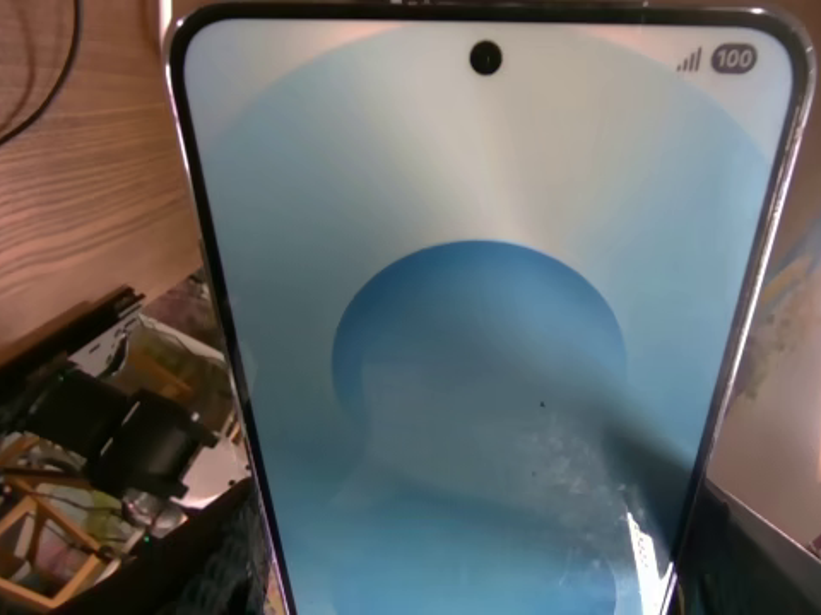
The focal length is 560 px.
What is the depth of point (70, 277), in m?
0.47
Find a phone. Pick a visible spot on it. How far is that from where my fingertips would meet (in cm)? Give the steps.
Where the fingertips would meet: at (472, 505), depth: about 9.5 cm
Phone: at (490, 173), depth: about 6.9 cm
Ahead = object depth - fingertip depth = 6.9 - 9.5 = -2.6 cm
Right of the fingertips: about 0.2 cm
Down from the fingertips: about -5.0 cm
Straight-line distance = sqrt(ahead^2 + right^2 + down^2) = sqrt((-2.6)^2 + 0.2^2 + (-5.0)^2) = 5.6 cm
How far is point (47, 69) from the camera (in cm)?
31.9
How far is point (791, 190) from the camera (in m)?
0.90
